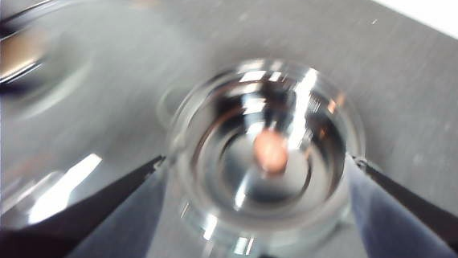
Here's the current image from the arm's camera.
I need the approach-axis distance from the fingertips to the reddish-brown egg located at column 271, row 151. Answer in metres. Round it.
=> 0.32
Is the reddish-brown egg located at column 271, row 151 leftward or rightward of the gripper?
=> right
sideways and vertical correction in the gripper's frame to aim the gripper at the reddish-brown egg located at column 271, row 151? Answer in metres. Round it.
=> right by 0.01; down by 0.18
